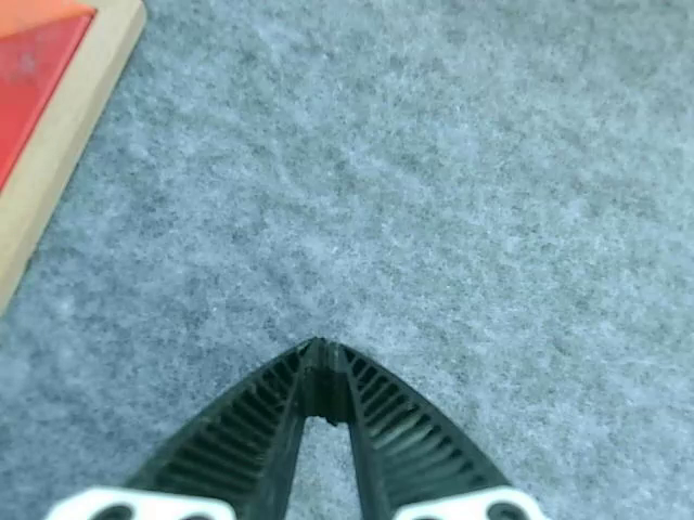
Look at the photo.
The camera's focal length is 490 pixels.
Q: Judging by depth only, is the point at (239, 408) nearer to the viewer than the point at (480, 80)? Answer in JSON.
A: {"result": true}
Q: For this image, determine the depth of the tray at (65, 129). Use cm. Answer in JSON.
A: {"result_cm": 13.3}
Q: Distance of the point at (452, 495) from the lens, in cm? Answer in JSON.
A: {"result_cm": 7.9}
Q: please estimate depth for the point at (92, 469)
Use cm. Answer in JSON.
A: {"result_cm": 12.3}
Q: The point at (102, 319) and the point at (392, 238): how much farther off is the second one, in cm? Answer in JSON.
A: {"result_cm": 2.3}
